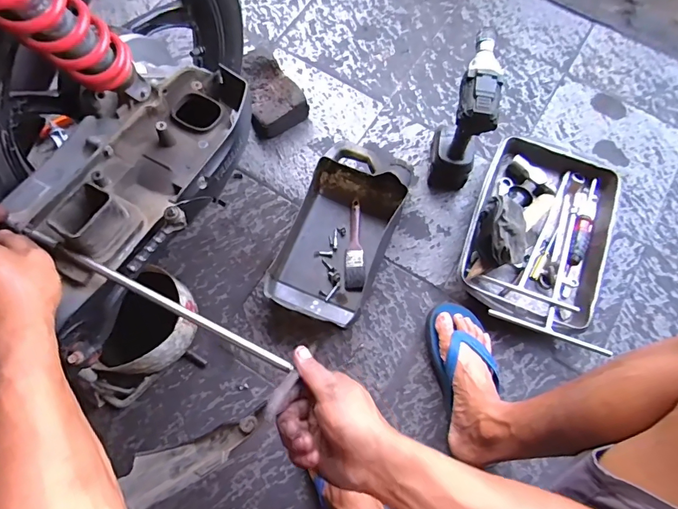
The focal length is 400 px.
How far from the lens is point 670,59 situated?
88.8 centimetres

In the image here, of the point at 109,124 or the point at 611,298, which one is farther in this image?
the point at 611,298

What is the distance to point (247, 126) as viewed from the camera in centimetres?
54.8

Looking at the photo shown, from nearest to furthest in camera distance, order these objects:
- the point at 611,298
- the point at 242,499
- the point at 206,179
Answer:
the point at 206,179, the point at 242,499, the point at 611,298

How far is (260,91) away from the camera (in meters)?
0.85

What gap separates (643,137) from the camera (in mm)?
819

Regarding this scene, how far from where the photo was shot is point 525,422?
52.2cm

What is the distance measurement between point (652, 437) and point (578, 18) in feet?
3.17

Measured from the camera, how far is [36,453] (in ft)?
0.97

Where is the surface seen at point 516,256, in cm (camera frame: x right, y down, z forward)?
(31.3, 0.4, 69.5)

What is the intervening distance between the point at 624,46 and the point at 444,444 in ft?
3.17

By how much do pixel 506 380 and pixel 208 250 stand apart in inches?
23.24

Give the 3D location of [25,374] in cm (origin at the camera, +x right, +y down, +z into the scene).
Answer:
(-23.9, 9.1, 32.0)

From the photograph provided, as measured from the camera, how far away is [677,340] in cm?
40.0

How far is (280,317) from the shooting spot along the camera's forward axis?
737 millimetres

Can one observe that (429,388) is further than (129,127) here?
Yes

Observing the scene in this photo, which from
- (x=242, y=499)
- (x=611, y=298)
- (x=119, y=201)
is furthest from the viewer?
(x=611, y=298)

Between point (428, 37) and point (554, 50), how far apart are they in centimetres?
28.9

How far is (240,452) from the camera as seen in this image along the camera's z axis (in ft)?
2.19

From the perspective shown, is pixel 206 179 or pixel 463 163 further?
pixel 463 163

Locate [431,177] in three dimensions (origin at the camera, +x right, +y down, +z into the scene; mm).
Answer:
(180, -150, 776)

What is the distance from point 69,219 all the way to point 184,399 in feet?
1.34

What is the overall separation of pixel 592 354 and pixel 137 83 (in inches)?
31.55
